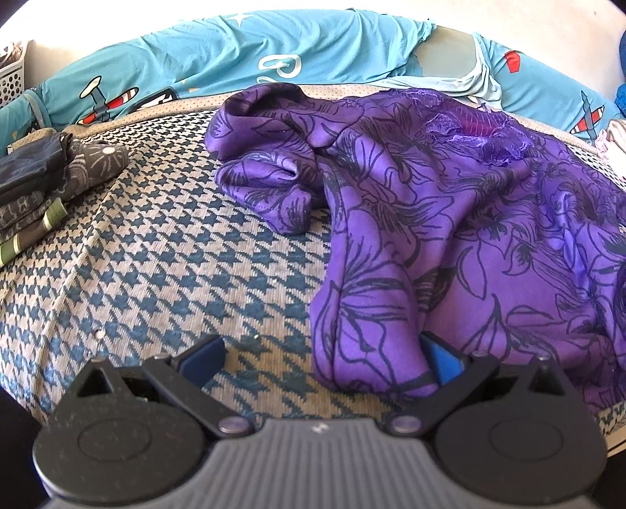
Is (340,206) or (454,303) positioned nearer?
(454,303)

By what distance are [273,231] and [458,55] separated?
507 mm

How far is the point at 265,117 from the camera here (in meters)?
0.228

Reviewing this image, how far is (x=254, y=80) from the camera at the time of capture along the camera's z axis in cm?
40.9

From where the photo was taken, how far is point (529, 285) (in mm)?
173

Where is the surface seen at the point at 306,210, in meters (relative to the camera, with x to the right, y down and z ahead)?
(-0.010, -0.041, 0.202)

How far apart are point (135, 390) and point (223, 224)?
0.534 feet

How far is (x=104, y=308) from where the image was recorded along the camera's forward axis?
0.158 m

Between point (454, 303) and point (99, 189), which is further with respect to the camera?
point (99, 189)

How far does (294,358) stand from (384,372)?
0.049 meters

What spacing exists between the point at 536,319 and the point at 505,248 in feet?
0.211

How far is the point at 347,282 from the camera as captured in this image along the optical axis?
0.506 ft

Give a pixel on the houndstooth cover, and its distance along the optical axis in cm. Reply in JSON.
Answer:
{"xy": [176, 255], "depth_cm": 19.7}

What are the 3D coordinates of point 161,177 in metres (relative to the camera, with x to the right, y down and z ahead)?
(-0.172, -0.100, 0.271)

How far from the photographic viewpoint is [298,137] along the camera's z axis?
0.246 meters

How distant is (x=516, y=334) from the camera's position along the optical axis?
0.484ft

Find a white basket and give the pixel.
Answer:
[12, 74]

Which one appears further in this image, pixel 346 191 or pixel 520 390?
pixel 346 191

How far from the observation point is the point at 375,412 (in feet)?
0.417

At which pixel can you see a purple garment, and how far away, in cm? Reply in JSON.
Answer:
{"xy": [450, 219], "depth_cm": 19.8}
